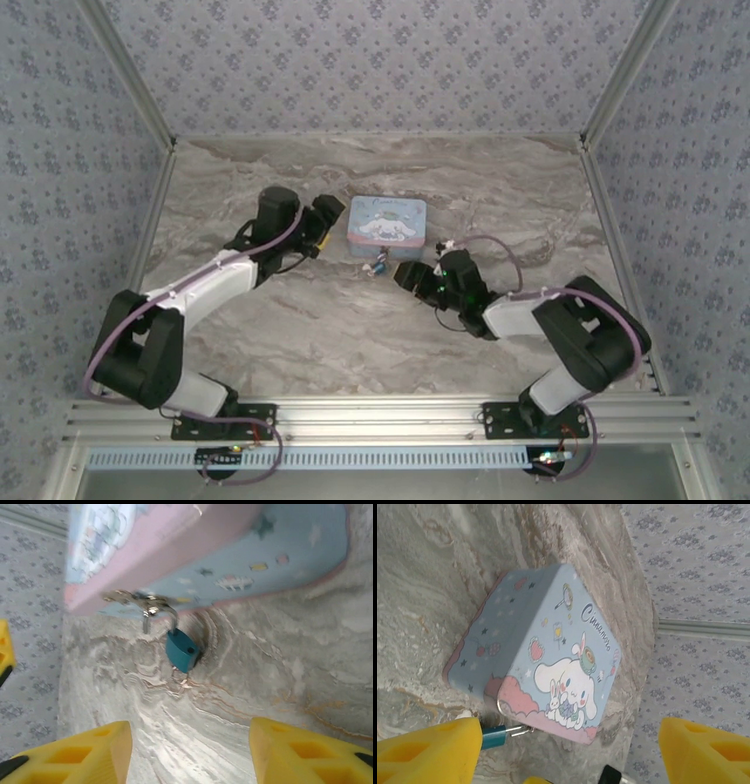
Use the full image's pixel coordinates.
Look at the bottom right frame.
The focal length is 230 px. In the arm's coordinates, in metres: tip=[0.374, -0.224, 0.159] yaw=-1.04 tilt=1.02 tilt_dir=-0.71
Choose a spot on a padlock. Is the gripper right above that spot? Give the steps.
Padlock: at (493, 736)
Where the gripper would land: (410, 674)
Gap right in the image ≈ 0.059 m
Gap up in the image ≈ -0.075 m
Image right, in the arm's axes = (cos(yaw), sin(yaw)) = (cos(-1.04), sin(-1.04)) = (0.506, -0.862)
Image up, in the arm's axes = (-sin(yaw), cos(yaw)) = (0.862, 0.506)
Move = gap right * image right + gap up * image up = 0.059 * (0.506, -0.862) + (-0.075) * (0.862, 0.506) = (-0.035, -0.089) m
Goal = tip + move = (0.374, -0.224) + (-0.035, -0.089) = (0.339, -0.313) m
Distance to move = sqrt((-0.035)^2 + (-0.089)^2) = 0.096 m
Lined up (within 0.02 m)? 0.096 >= 0.02, so no
